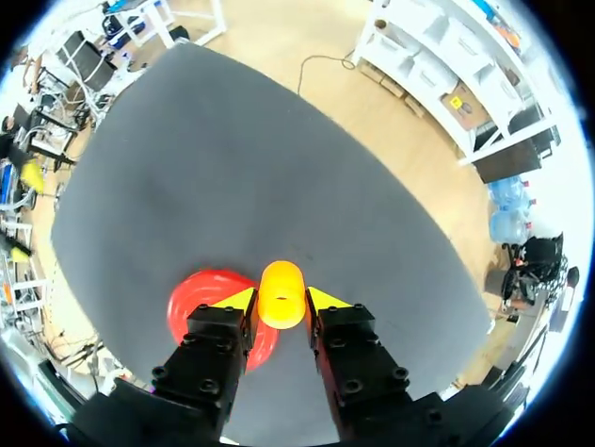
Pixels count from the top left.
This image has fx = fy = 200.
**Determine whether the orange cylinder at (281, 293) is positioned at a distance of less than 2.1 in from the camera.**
No

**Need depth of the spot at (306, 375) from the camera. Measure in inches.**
About 10.6 in

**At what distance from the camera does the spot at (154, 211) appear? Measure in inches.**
About 10.1 in

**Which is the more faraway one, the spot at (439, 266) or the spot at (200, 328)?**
The spot at (439, 266)

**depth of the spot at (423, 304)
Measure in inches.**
About 11.4 in

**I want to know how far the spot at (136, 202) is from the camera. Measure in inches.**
About 10.0 in

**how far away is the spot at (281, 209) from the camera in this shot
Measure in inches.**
About 10.8 in

